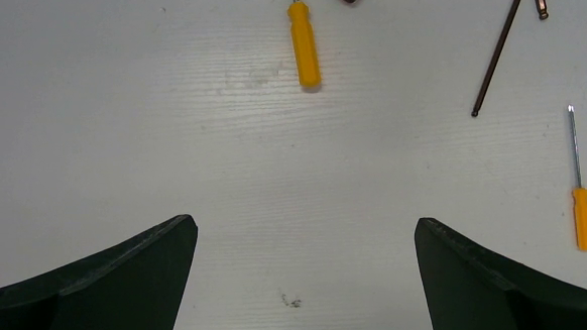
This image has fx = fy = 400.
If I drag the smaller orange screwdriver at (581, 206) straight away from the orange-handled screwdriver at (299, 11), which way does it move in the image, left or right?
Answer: Right.
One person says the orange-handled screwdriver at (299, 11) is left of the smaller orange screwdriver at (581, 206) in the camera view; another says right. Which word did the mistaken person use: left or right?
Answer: Right.
